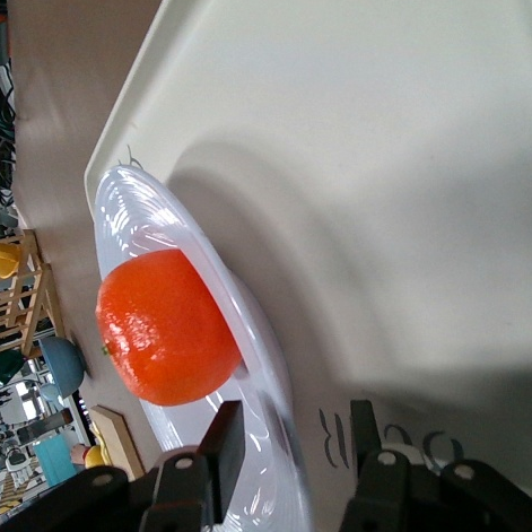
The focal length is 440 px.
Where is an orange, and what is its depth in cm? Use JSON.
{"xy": [167, 339], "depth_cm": 18.1}
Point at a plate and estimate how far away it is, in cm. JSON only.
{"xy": [139, 220], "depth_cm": 21.5}
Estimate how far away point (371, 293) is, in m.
0.15
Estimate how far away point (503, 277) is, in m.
0.11
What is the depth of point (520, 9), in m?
0.09
